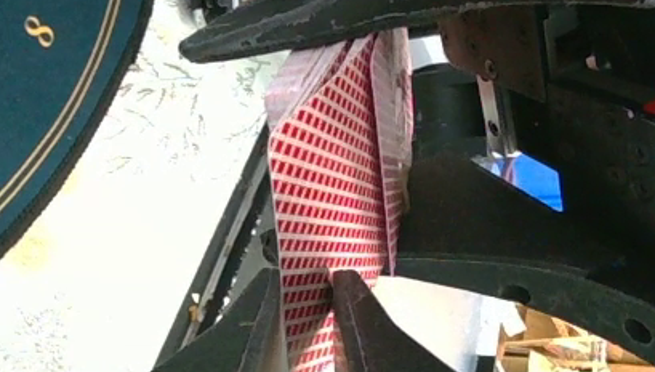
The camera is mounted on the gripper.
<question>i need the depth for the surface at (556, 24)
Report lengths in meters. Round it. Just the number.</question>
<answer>0.18</answer>
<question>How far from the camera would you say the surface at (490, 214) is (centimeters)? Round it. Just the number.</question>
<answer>20</answer>
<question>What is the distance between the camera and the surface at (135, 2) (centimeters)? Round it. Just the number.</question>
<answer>40</answer>
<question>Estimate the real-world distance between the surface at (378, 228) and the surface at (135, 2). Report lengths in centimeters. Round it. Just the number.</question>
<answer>28</answer>
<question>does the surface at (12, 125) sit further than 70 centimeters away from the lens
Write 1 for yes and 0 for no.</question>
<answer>0</answer>
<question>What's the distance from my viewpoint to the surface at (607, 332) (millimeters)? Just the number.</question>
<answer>175</answer>
